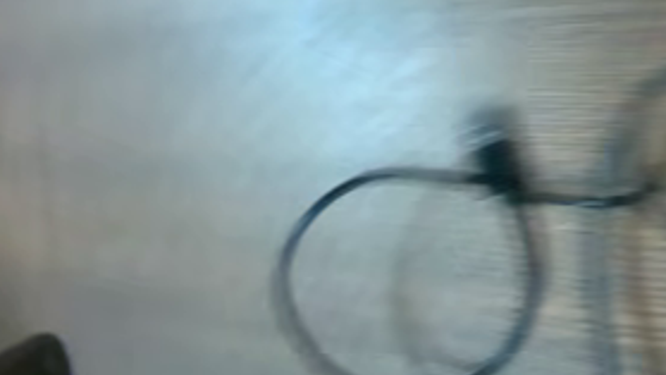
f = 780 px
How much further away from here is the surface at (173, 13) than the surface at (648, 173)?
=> 0.115 metres.
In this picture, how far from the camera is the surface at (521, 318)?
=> 0.270 metres.
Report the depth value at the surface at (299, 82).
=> 0.316 metres.
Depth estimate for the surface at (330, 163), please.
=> 0.311 metres.
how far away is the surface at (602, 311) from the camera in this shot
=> 0.253 metres.
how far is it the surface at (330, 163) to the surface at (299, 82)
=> 0.036 metres.
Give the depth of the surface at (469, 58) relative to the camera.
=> 0.270 metres.
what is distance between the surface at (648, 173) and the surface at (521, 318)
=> 0.069 metres.
